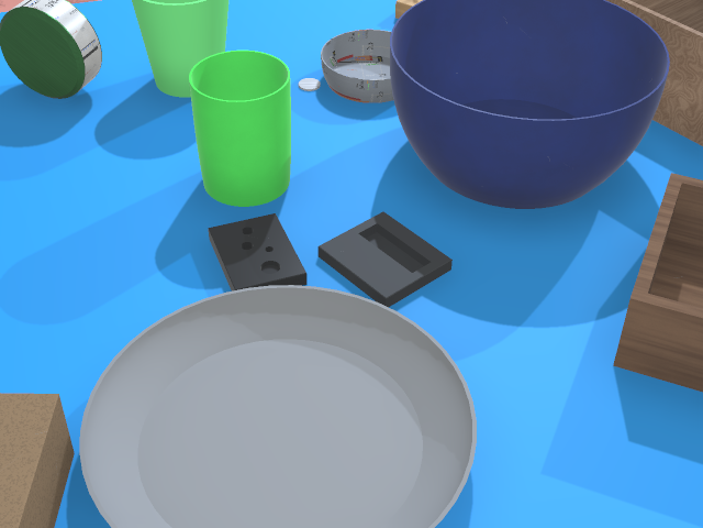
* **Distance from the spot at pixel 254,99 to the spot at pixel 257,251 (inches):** 4 inches
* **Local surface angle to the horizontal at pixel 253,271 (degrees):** 0 degrees
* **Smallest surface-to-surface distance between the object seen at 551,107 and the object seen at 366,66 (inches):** 1 inch
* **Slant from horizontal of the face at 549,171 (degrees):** 77 degrees
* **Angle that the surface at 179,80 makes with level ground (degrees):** 82 degrees
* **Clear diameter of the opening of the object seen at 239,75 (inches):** 3 inches
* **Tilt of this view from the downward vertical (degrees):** 49 degrees
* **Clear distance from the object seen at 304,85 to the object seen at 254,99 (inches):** 4 inches
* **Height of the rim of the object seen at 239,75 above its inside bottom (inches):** 3 inches
